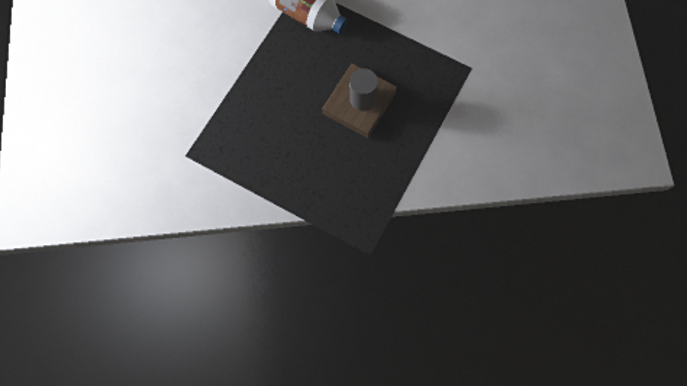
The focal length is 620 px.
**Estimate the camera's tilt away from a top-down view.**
~17°

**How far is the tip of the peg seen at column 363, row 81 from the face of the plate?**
~6.8 cm

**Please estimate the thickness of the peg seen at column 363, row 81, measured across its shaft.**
~4.6 cm

